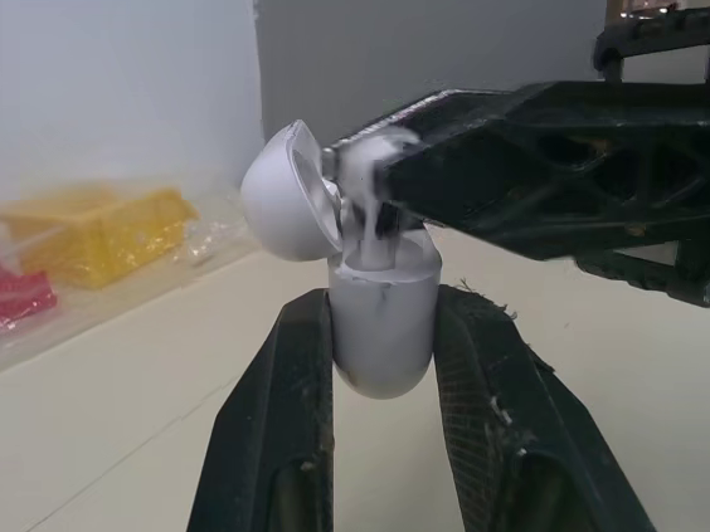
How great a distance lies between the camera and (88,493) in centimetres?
24.3

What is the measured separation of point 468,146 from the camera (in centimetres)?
6.7

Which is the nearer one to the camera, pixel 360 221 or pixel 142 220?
pixel 360 221

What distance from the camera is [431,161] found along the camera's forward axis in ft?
0.219

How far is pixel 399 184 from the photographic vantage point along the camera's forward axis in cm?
6.8

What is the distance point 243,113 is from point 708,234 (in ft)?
2.659

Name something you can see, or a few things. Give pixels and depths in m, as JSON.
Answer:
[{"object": "white earbud case", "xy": [377, 323], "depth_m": 0.083}]

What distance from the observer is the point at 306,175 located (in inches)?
2.97

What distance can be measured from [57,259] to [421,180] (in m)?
0.458

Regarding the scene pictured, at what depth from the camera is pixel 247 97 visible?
0.816m

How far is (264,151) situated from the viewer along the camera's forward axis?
7.8cm

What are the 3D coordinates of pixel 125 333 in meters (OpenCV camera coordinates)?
(-0.187, 0.055, 0.396)

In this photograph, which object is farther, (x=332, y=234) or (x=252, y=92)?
(x=252, y=92)

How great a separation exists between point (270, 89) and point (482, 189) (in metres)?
0.826

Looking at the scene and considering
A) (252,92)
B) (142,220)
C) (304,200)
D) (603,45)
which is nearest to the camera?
(304,200)

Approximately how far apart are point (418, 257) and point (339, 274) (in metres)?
0.013

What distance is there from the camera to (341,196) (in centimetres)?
7.7

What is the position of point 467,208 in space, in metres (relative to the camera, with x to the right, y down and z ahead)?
(0.017, -0.009, 0.074)
